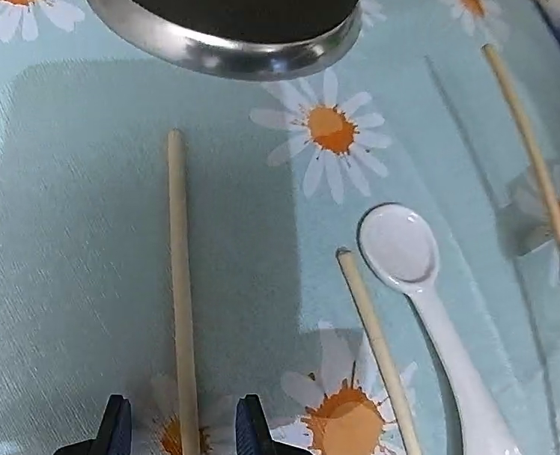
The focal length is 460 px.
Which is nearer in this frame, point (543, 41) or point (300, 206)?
point (300, 206)

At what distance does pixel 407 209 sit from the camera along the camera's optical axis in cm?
16.8

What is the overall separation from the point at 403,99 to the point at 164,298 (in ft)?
0.426

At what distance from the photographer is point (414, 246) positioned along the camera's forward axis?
6.51 inches

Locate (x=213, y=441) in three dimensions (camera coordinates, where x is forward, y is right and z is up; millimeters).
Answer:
(124, -18, -62)

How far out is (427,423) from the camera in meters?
0.149

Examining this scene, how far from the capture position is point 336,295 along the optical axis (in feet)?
0.495

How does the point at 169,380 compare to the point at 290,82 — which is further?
the point at 290,82

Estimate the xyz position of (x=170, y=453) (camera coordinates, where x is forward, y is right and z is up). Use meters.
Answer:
(0.118, -0.030, -0.065)

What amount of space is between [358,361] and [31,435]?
10.5 centimetres

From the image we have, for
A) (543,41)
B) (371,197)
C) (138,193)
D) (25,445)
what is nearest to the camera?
(25,445)

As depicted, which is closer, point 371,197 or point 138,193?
point 138,193

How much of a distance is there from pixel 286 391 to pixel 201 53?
0.118 meters

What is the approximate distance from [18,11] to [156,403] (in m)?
0.153

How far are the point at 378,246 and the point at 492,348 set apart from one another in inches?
2.60

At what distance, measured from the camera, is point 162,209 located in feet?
0.457

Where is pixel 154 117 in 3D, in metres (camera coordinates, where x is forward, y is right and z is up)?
(0.148, -0.040, 0.037)

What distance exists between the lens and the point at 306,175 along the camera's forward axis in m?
0.160

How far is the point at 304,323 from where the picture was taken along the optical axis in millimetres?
144

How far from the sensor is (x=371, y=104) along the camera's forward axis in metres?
0.182

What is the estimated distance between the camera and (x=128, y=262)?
13.1 centimetres

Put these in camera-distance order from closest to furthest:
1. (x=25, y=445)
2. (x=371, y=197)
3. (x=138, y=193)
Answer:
(x=25, y=445), (x=138, y=193), (x=371, y=197)

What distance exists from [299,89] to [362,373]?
105 mm
